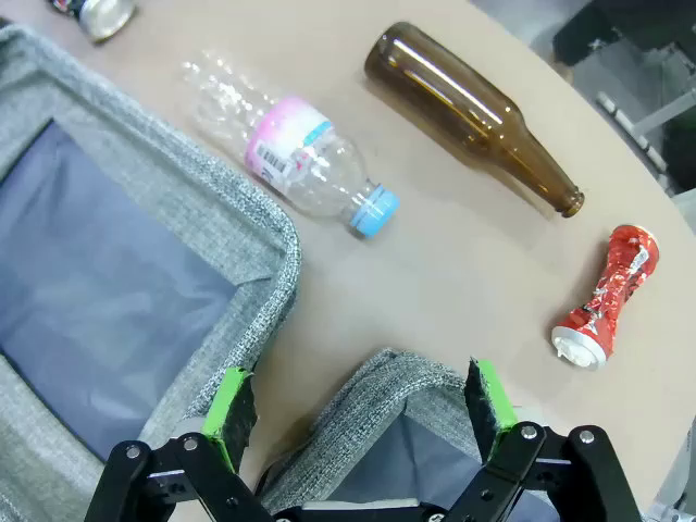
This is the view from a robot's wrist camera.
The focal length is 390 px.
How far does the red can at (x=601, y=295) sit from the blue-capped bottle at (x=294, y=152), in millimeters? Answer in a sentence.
A straight line from the blue-capped bottle at (x=294, y=152) to the red can at (x=601, y=295) would be 243 millimeters long.

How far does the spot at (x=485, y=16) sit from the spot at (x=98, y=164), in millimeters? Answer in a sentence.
A straight line from the spot at (x=98, y=164) to the spot at (x=485, y=16) would be 375 millimeters long.

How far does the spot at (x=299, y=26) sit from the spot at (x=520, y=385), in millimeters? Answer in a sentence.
A straight line from the spot at (x=520, y=385) to the spot at (x=299, y=26) would be 344 millimeters long.

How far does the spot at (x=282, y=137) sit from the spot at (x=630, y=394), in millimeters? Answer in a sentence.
A straight line from the spot at (x=630, y=394) to the spot at (x=282, y=137) would be 368 millimeters long.

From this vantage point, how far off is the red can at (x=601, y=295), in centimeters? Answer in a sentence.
From the lens, the red can at (x=601, y=295) is about 25.5 centimeters away.

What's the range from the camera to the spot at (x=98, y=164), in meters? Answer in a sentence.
The camera sees the spot at (x=98, y=164) at a depth of 0.242 meters.

